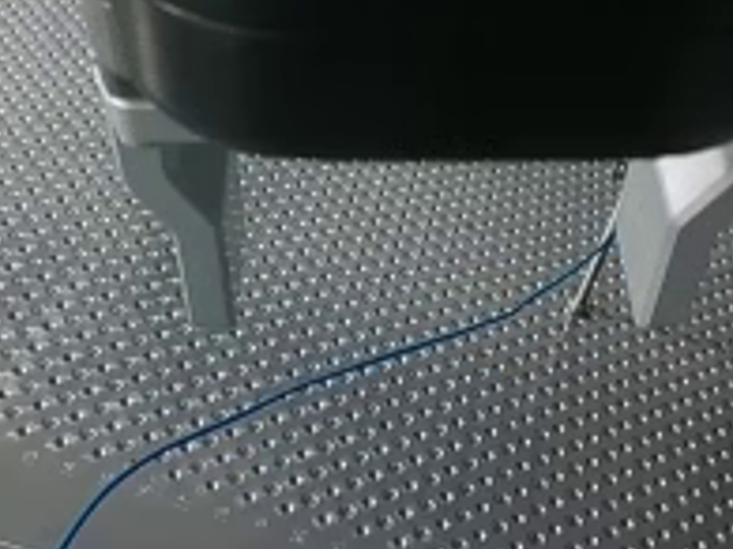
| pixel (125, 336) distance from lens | 65.2 cm |
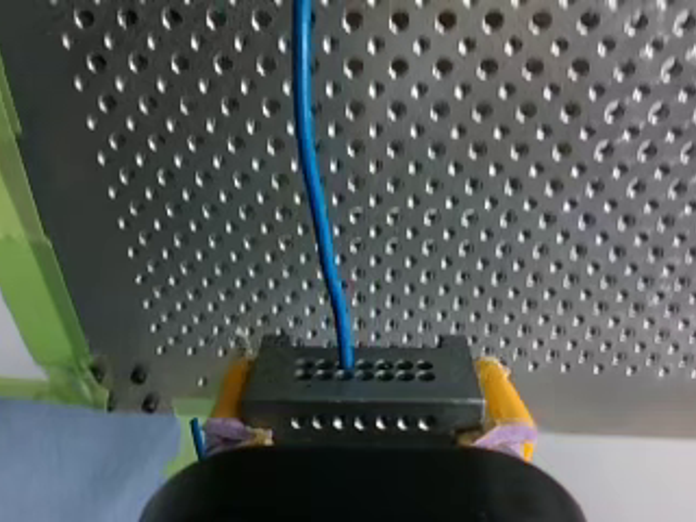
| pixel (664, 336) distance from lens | 39.1 cm |
